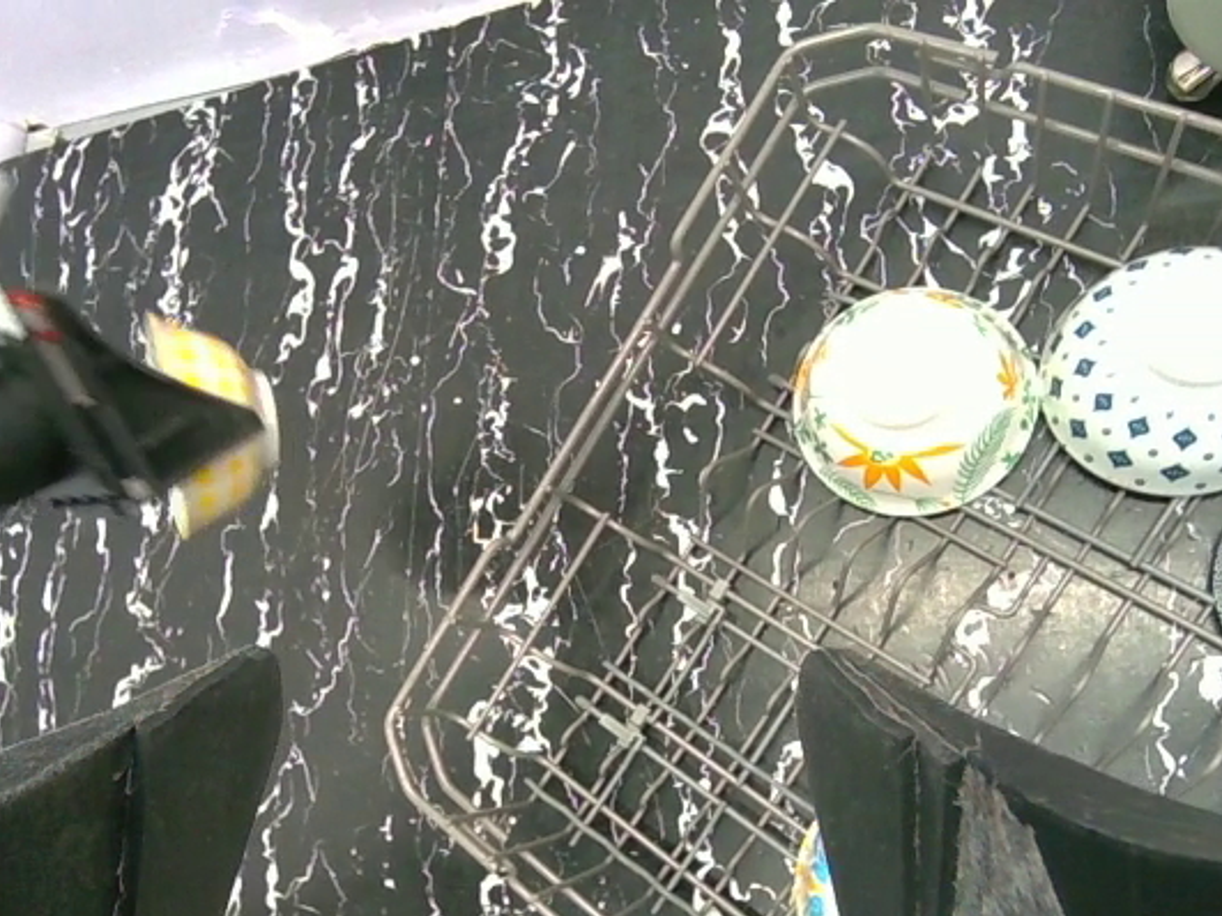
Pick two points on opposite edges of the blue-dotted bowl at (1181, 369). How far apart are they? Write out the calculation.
Actual size ≈ 10.7 cm
Edges: (1181, 249), (1181, 493)
Size in the image = 493 - 249 = 244 px
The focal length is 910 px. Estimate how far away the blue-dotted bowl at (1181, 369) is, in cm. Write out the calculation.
Depth = focal length × actual size / size in the image = 910 × 10.7 / 244 = 39.9 cm
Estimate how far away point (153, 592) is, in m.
0.697
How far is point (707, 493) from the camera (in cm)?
52.5
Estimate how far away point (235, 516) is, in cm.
67.2
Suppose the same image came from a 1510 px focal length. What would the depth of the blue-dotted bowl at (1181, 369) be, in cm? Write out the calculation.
Depth = focal length × actual size / size in the image = 1510 × 10.7 / 244 = 66.2 cm
